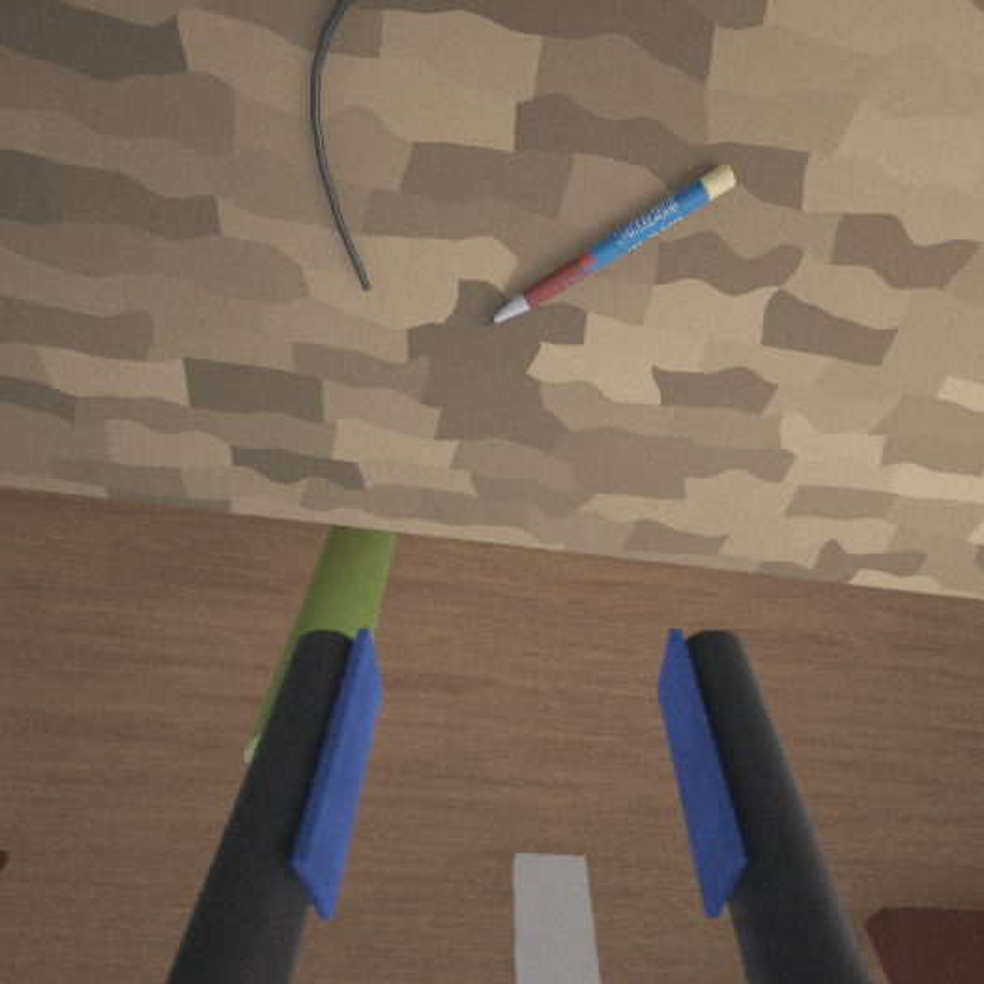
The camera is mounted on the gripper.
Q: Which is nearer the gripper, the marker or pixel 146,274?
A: marker
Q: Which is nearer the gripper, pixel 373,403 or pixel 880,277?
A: pixel 373,403
